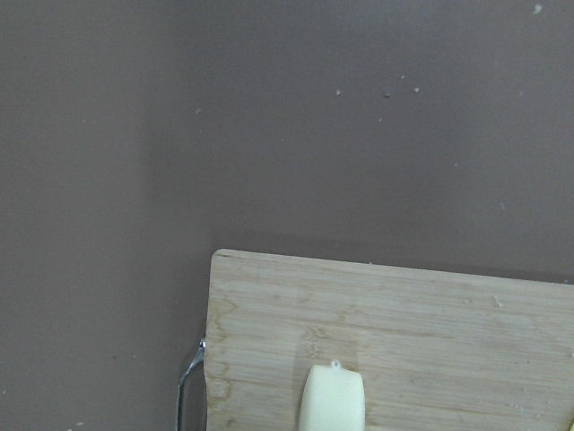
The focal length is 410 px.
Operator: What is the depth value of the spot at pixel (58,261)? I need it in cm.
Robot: 30.1
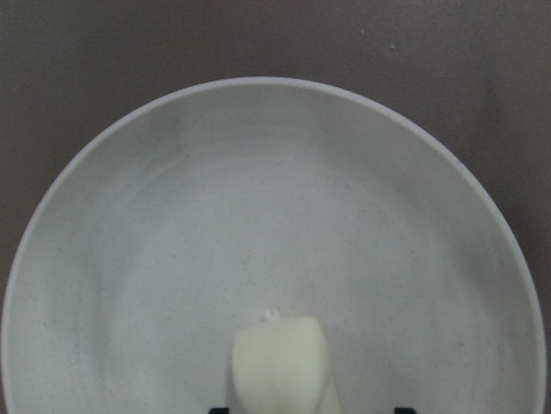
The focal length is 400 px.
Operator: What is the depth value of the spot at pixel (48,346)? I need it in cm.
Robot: 16.4
